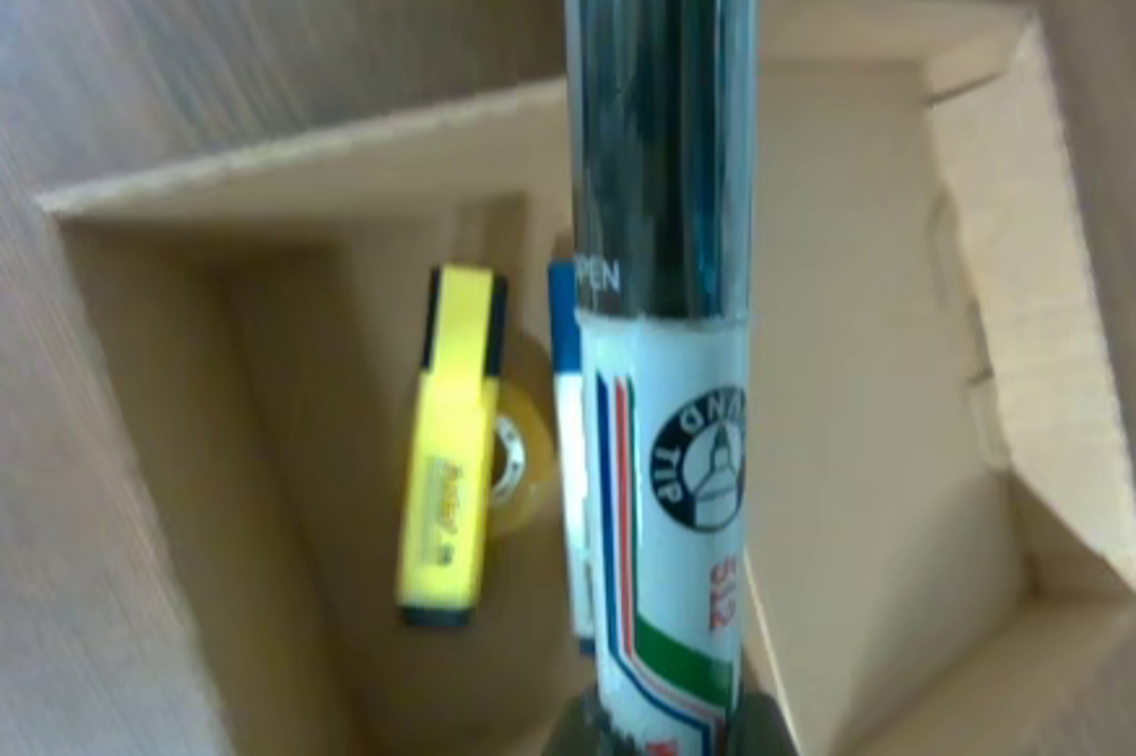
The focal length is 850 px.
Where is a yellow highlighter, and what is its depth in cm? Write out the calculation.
Position in the image: (443, 528)
Endpoints: (433, 624), (471, 267)
Apparent span = √((471 − 433)² + (624 − 267)²) = 359 px
True span ≈ 11.5 cm
Depth = focal length × true span / apparent span = 850 × 11.5 / 359 = 27.2 cm
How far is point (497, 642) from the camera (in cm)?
30.6
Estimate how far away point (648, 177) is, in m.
0.068
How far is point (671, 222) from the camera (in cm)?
6.9
